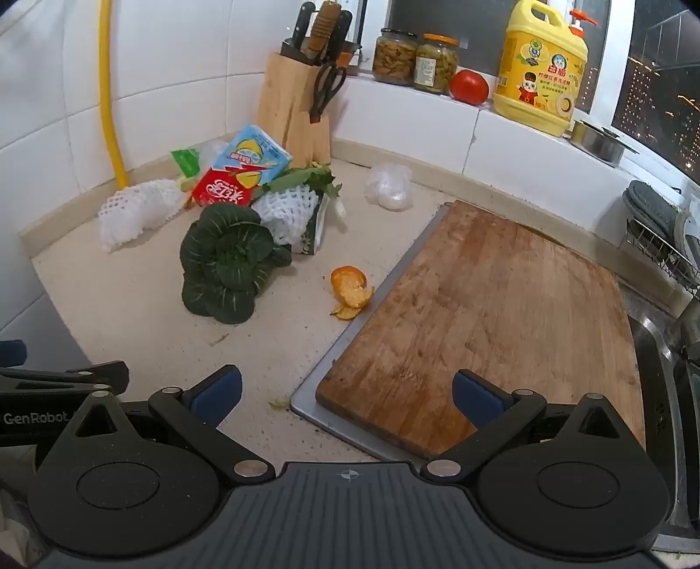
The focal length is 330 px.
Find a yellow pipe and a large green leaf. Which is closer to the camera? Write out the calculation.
Yellow pipe: pixel (108, 103), depth ≈ 31.5 cm
Large green leaf: pixel (232, 307), depth ≈ 27.2 cm
Depths: 27.2 < 31.5
Closer to the camera: large green leaf
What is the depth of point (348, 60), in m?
0.573
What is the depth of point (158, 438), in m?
0.073
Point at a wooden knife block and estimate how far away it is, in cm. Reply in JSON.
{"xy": [288, 87], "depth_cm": 47.2}
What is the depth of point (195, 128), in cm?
51.1
